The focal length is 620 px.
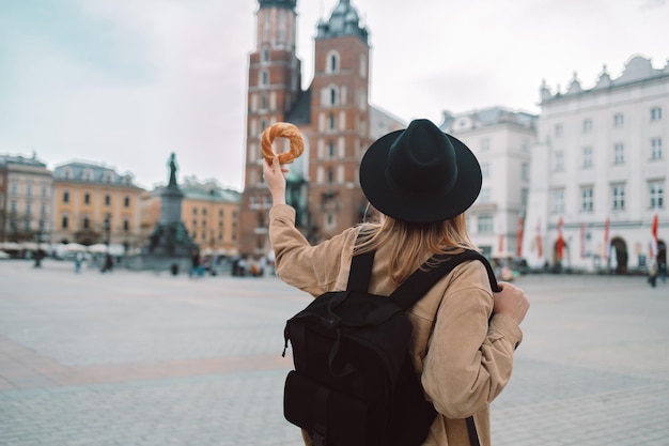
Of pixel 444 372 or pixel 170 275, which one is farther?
pixel 170 275

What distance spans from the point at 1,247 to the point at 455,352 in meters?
80.8

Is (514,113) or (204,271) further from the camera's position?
(514,113)

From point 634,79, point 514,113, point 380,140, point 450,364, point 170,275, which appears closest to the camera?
point 450,364

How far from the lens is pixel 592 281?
3594 cm

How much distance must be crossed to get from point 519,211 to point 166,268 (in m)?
34.6

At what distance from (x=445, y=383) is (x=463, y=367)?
0.22 feet

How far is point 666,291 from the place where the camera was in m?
27.0

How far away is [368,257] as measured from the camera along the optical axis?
6.53ft

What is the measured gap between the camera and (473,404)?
1.72 m

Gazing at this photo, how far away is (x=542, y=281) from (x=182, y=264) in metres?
21.9

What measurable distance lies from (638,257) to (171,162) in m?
33.8

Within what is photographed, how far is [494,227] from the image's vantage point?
58781mm

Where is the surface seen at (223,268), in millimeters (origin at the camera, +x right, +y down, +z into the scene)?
(-7880, 3274, 44281)

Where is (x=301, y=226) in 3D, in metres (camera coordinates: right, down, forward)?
(-3.58, 0.35, 68.19)

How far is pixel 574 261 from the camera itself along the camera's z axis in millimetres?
48250

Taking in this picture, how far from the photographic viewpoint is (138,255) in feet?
139

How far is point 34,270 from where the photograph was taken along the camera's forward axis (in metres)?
40.7

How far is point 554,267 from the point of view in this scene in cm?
4791

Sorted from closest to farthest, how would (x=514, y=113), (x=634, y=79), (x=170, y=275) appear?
(x=170, y=275) → (x=634, y=79) → (x=514, y=113)

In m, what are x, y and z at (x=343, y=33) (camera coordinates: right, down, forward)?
(1.00, -20.90, 68.69)

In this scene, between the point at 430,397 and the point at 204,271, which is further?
the point at 204,271

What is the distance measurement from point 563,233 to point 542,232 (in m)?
2.25
